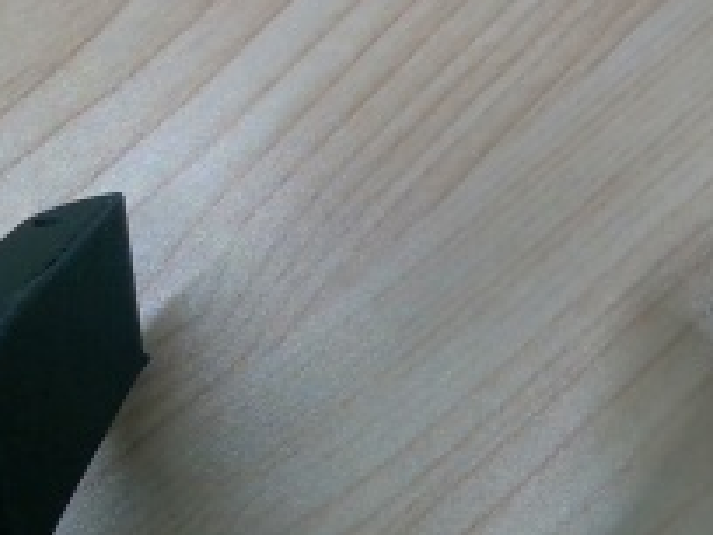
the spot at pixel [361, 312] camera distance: 0.107 meters
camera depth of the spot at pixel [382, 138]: 0.117 meters
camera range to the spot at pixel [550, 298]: 0.107 meters
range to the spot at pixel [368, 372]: 0.104 meters
